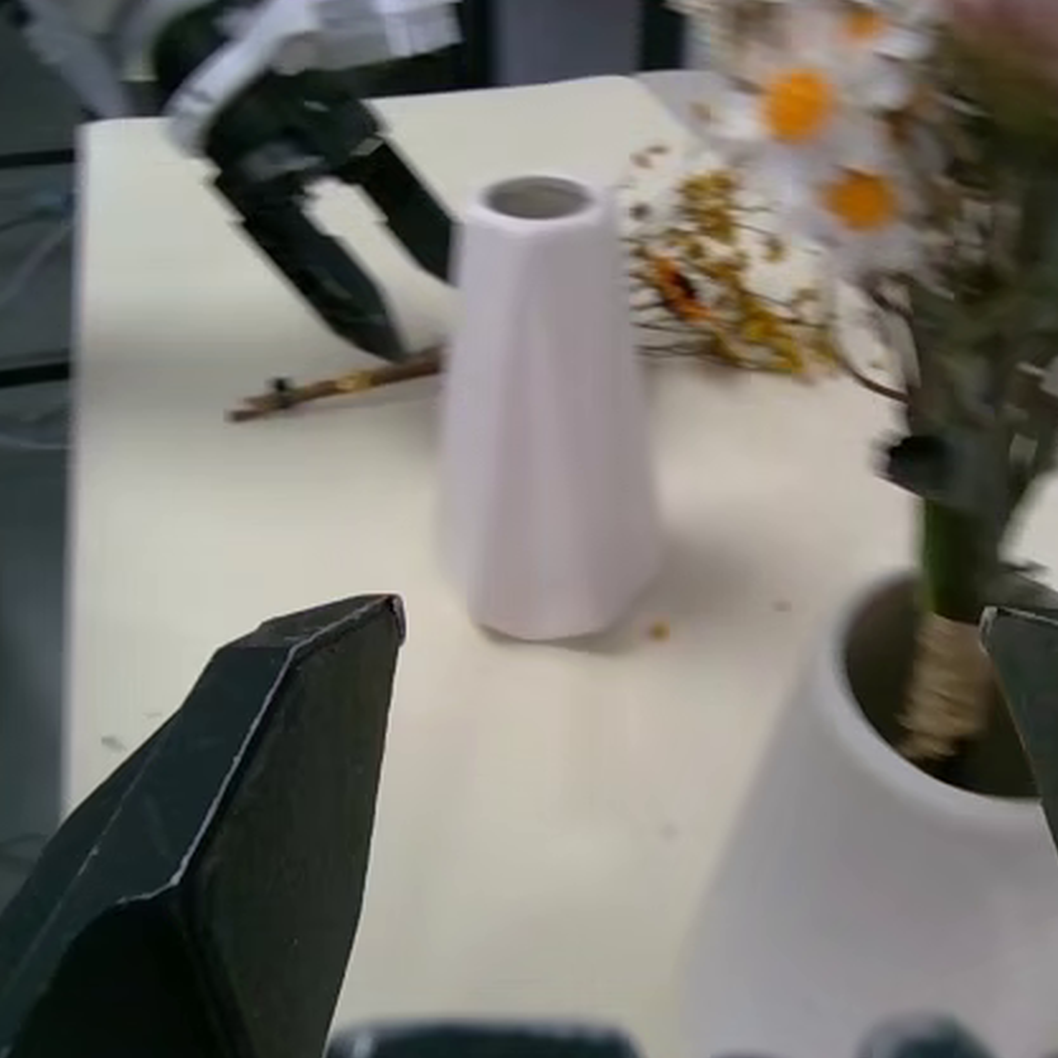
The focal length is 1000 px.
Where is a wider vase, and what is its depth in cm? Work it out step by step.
Pixel: (554, 536)
Edges: (537, 176), (556, 637)
Apparent span = √((556 − 537)² + (637 − 176)²) = 461 px
Real span ≈ 14.6 cm
Depth = focal length × real span ÷ apparent span = 1000 × 14.6 ÷ 461 = 31.7 cm
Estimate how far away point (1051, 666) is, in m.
0.092
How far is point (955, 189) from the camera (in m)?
0.126
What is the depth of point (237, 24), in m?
0.335
